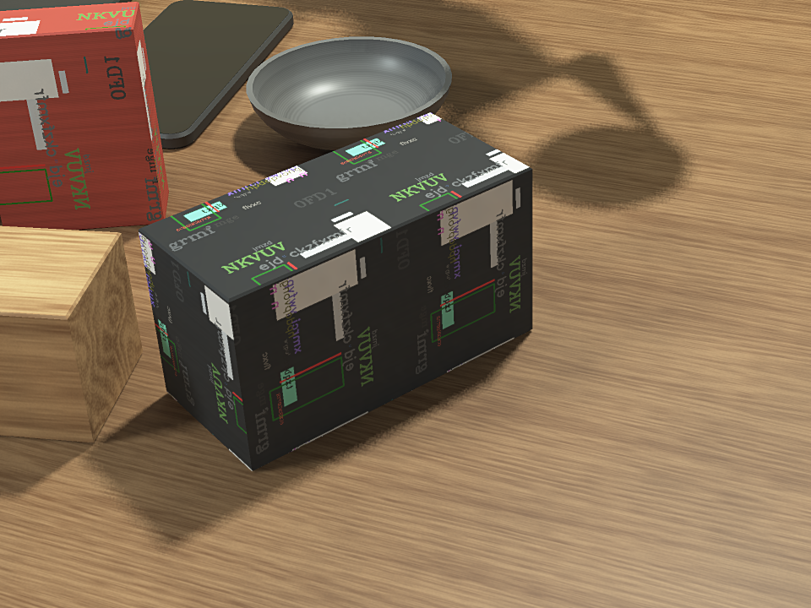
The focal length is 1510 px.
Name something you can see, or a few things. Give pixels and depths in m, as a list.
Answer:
- box (340,284): 0.508 m
- bowl (347,89): 0.751 m

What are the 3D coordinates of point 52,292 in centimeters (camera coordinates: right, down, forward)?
(-12.2, -0.4, 52.0)

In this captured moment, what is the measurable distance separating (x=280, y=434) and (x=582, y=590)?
0.395ft

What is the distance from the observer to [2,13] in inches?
24.71

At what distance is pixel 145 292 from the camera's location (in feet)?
2.03

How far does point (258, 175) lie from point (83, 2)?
21.6 cm

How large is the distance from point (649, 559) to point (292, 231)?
0.16m

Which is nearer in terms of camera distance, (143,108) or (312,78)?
(143,108)

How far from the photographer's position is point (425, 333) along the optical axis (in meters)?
0.55

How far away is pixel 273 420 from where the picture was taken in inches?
20.33

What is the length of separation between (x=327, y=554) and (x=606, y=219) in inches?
9.01

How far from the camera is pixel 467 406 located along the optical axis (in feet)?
1.79

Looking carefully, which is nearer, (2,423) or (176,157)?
(2,423)

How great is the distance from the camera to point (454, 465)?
0.52 metres

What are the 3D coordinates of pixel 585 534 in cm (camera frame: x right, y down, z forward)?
(5.8, 7.5, 48.8)

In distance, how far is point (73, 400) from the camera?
52.8 centimetres

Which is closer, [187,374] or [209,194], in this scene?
[187,374]

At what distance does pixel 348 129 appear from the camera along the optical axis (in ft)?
2.22
